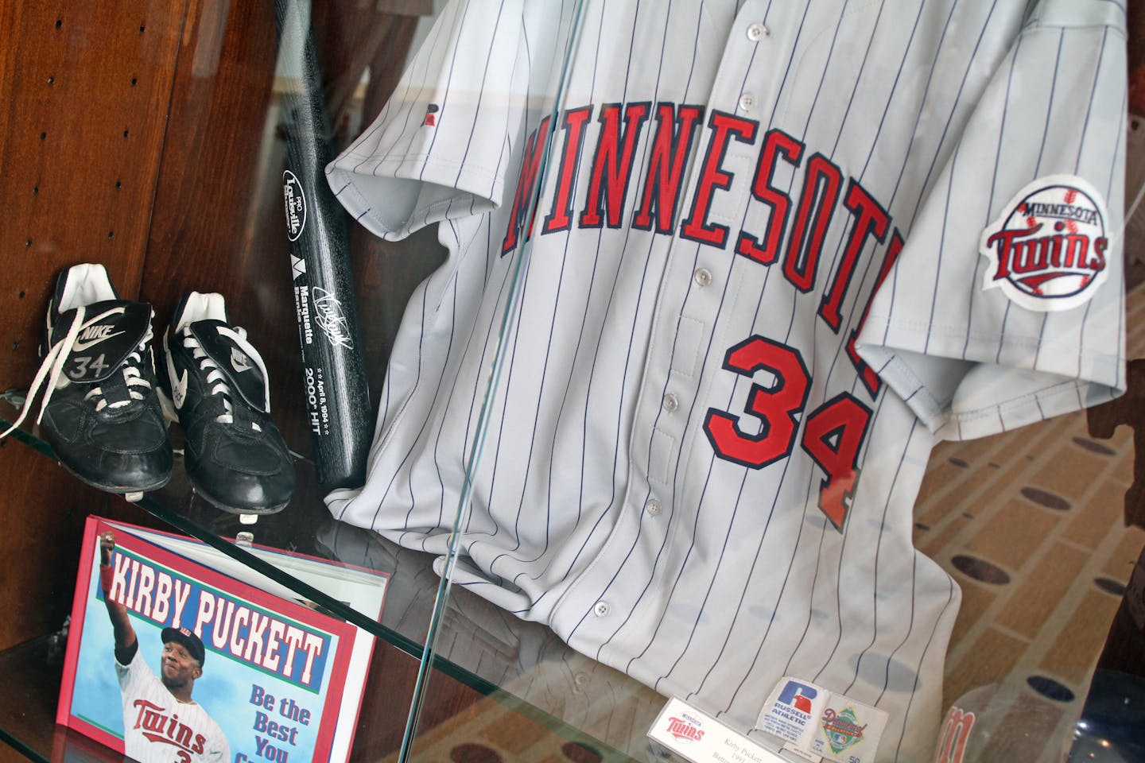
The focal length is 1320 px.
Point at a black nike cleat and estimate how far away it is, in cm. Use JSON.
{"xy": [224, 411], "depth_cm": 118.7}
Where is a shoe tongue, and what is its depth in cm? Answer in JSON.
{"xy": [103, 338], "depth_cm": 121.2}
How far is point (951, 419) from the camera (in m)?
0.881
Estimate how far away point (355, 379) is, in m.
1.171
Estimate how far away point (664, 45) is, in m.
1.049
